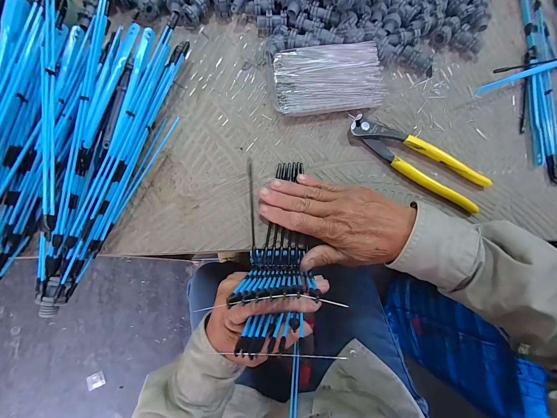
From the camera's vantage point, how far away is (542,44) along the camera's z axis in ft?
1.132

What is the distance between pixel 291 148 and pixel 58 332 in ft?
3.670

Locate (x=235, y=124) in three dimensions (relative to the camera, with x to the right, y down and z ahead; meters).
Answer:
(-0.052, -0.102, 0.324)

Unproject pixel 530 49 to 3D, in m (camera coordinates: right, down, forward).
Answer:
(0.325, -0.206, 0.347)

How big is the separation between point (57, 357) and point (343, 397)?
1032 mm

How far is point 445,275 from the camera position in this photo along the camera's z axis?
0.793ft

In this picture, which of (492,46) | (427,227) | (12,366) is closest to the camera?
(427,227)

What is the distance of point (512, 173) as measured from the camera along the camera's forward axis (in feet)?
1.029

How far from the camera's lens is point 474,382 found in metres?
0.621

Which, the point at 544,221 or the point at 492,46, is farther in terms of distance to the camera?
the point at 492,46

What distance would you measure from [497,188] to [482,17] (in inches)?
8.67

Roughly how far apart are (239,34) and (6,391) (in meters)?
1.328

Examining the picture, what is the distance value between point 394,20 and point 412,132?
14.6 centimetres

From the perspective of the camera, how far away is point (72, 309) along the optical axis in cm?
96.2

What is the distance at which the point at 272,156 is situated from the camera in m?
0.317

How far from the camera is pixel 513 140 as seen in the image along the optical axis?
1.062 feet

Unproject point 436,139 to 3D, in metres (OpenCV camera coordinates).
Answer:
(0.190, -0.084, 0.324)

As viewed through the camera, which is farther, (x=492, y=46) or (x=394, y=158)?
(x=492, y=46)

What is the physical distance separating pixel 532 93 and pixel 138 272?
1.137 m

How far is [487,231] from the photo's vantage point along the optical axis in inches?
9.70

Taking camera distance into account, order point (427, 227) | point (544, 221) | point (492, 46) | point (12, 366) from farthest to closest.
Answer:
point (12, 366), point (492, 46), point (544, 221), point (427, 227)

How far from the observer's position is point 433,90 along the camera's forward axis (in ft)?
1.109

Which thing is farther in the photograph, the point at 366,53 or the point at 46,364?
the point at 46,364
